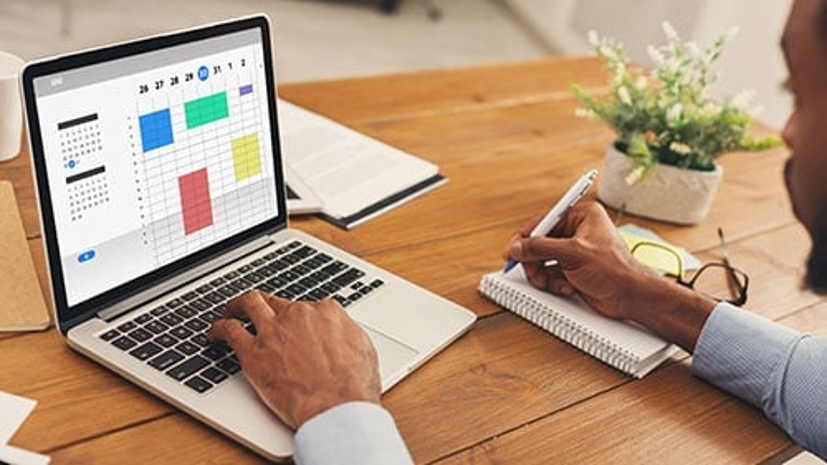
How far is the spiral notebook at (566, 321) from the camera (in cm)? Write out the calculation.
Endpoints: (485, 275), (660, 365)
Physical size ~ 23.1 cm
Size in pixels = sqrt((660 - 485)**2 + (365 - 275)**2) = 197 px
Focal length ~ 940 px
Depth = focal length * physical size / size in pixels = 940 * 23.1 / 197 = 110.2 cm
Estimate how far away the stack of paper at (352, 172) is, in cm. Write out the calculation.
Endpoints: (278, 109), (446, 181)
Physical size ~ 27.5 cm
Size in pixels = sqrt((446 - 278)**2 + (181 - 109)**2) = 183 px
Depth = focal length * physical size / size in pixels = 940 * 27.5 / 183 = 141.3 cm
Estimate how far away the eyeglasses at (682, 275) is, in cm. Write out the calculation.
Endpoints: (633, 236), (749, 285)
Physical size ~ 17.3 cm
Size in pixels = sqrt((749 - 633)**2 + (285 - 236)**2) = 126 px
Depth = focal length * physical size / size in pixels = 940 * 17.3 / 126 = 129.1 cm
